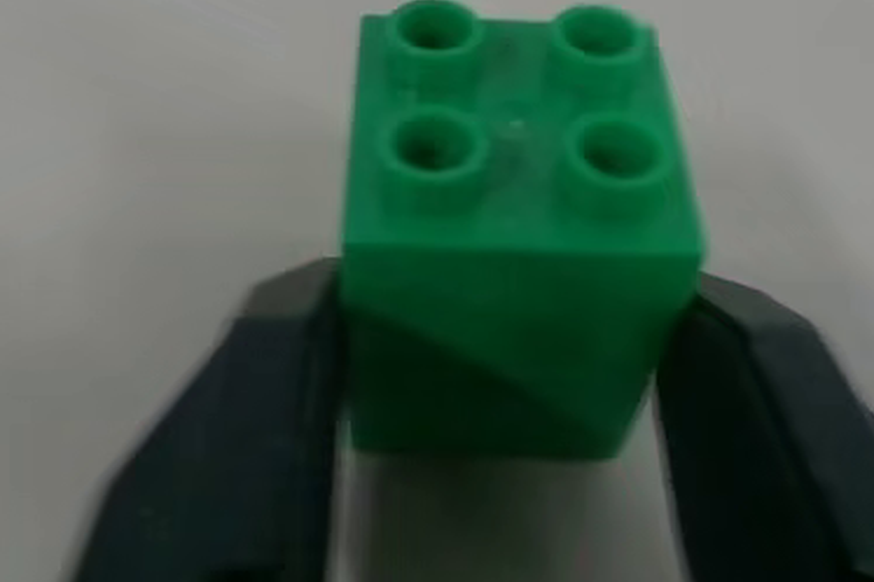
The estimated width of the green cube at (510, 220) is 3.2 centimeters.
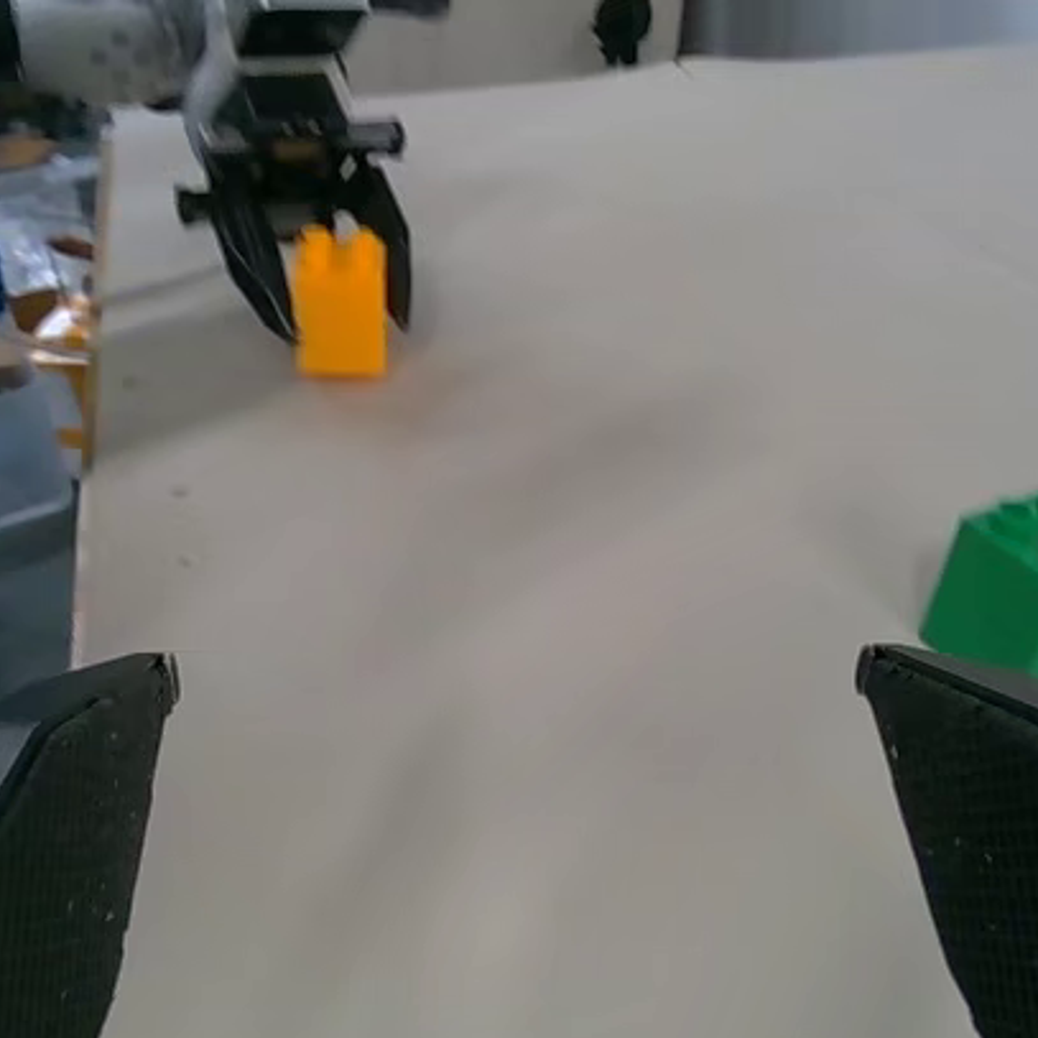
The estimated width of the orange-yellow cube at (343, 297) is 3.2 centimeters.
